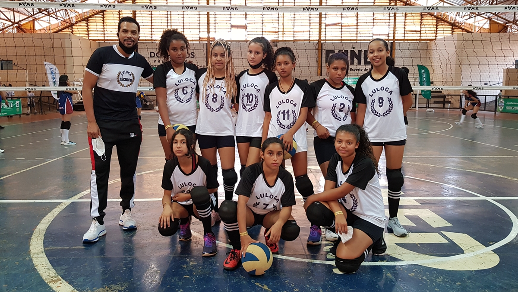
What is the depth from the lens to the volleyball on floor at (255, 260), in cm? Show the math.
Edge pixels: (257, 242), (257, 275)
Real size across the view ≈ 21.3 cm
Apparent size = 275 - 242 = 33 px
Focal length ≈ 360 px
Distance = focal length × real size / apparent size = 360 × 21.3 / 33 = 232.4 cm
